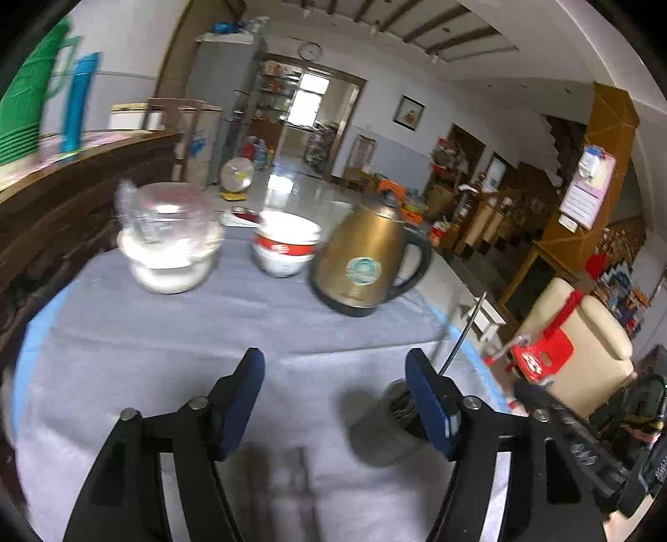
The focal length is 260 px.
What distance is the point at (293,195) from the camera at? About 304.3 centimetres.
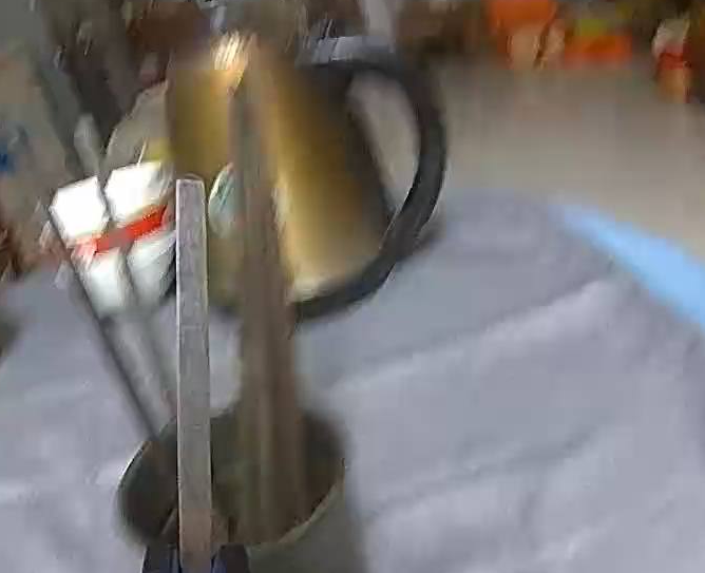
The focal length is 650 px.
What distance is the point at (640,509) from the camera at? About 28.6 centimetres.
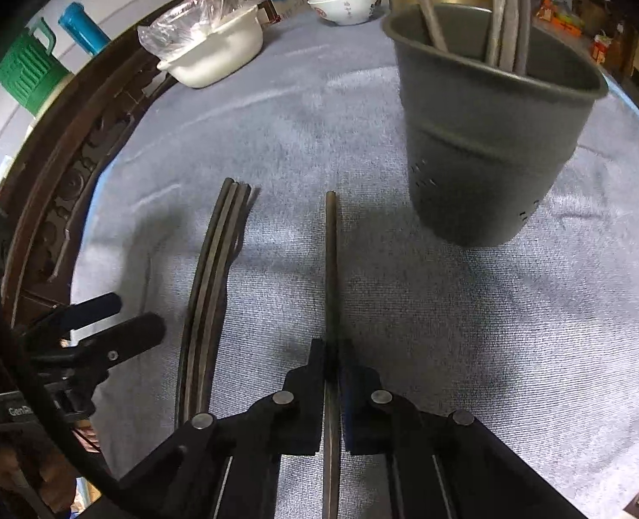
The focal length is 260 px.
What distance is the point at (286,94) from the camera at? About 22.9 centimetres.
